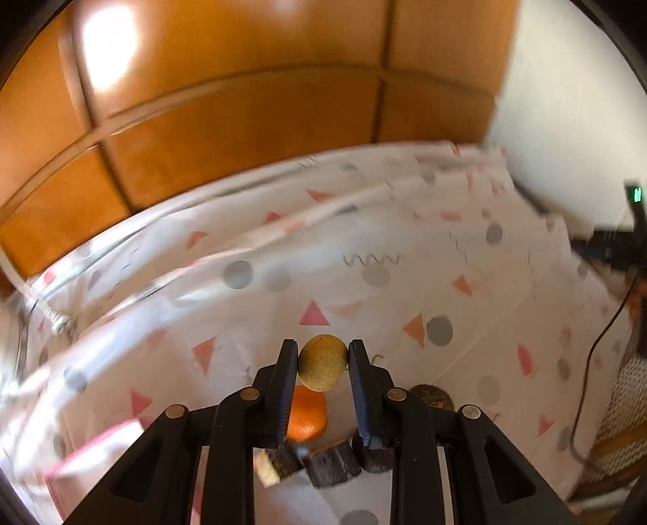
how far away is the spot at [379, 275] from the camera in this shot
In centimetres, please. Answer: around 25 centimetres
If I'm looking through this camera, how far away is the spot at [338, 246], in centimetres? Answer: around 26 centimetres
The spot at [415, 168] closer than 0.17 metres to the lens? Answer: nope
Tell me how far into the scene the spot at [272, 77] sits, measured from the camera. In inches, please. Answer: around 9 inches
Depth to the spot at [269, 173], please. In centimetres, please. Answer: around 31 centimetres
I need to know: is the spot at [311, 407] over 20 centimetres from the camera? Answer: nope
